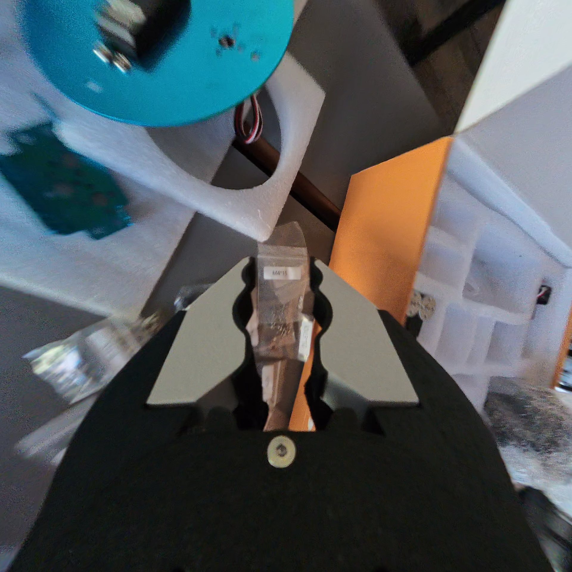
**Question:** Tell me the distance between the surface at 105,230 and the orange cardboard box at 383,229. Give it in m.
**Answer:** ~0.178 m

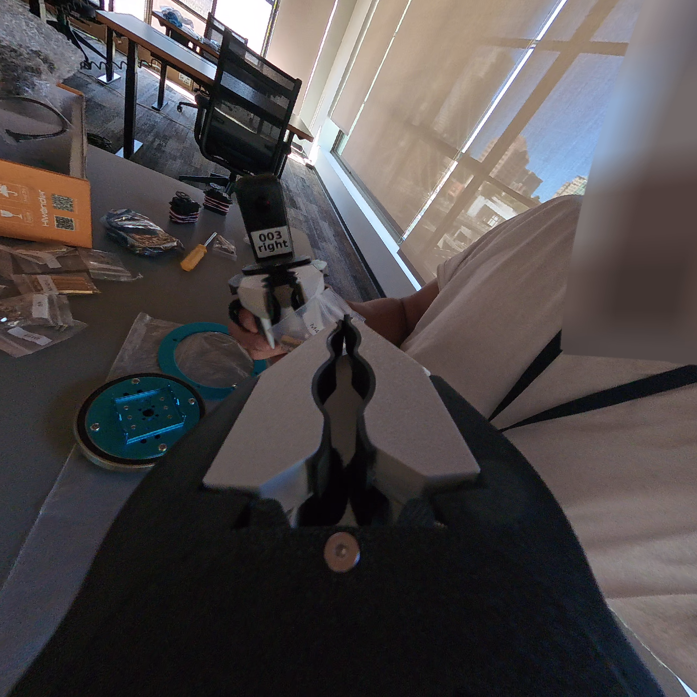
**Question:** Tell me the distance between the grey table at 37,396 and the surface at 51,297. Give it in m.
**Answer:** ~0.110 m

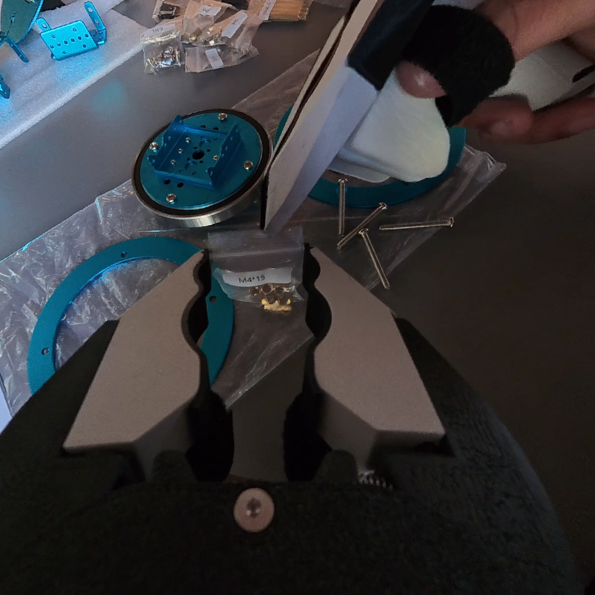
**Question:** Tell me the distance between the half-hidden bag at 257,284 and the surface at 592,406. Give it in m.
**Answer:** ~0.148 m

